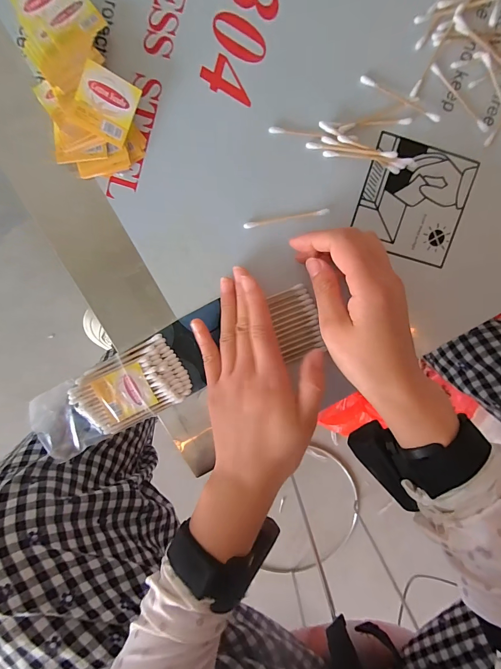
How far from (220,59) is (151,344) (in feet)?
0.765

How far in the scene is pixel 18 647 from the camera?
0.769 ft

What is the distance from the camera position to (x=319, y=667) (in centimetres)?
33.0

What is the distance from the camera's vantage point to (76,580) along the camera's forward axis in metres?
0.259

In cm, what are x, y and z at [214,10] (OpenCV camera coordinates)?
(-2.8, -25.0, 24.6)

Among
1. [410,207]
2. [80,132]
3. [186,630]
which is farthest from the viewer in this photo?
[410,207]

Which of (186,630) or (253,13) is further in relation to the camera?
(253,13)

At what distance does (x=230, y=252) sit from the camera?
26.9cm

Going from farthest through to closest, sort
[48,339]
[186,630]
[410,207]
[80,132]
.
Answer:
[48,339]
[410,207]
[80,132]
[186,630]

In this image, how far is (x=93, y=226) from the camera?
0.853 ft

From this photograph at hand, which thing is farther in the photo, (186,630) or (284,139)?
(284,139)

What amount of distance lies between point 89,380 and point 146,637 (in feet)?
0.595

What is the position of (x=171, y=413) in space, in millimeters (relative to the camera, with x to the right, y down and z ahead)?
(-70, 70, 285)

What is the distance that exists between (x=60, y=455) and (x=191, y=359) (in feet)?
0.441

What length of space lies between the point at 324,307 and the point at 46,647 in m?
0.323

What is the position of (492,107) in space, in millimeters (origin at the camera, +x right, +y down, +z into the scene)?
(200, -188, 263)

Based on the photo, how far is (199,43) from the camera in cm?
24.8

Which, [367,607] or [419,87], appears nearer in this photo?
[419,87]

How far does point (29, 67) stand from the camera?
0.241 m

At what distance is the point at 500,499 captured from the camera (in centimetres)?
19.4

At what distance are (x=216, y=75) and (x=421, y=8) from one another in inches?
6.64

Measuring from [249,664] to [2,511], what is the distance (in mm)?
249

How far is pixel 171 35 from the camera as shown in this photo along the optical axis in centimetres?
24.7
